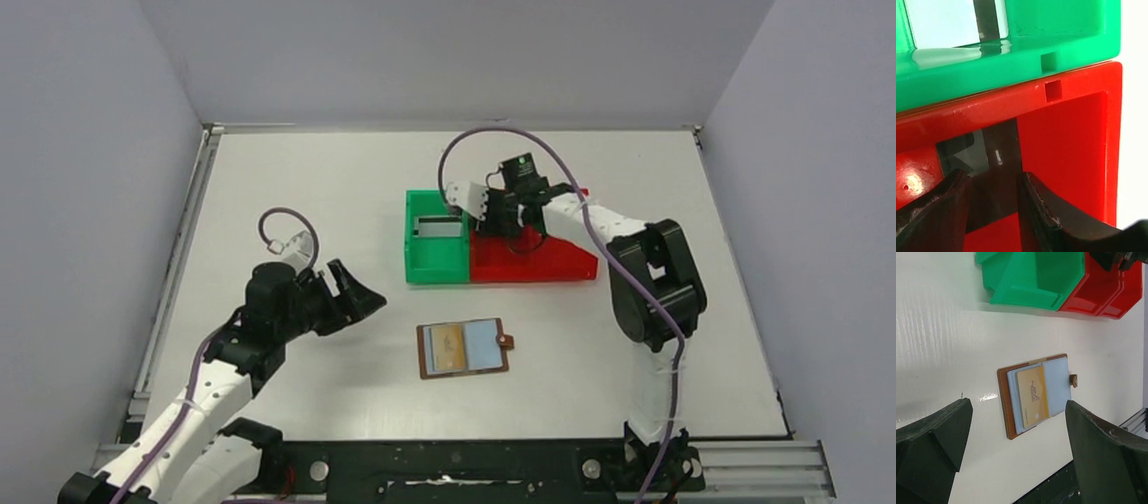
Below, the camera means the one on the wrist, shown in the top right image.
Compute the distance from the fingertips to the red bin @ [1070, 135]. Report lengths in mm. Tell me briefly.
It measures 47 millimeters.

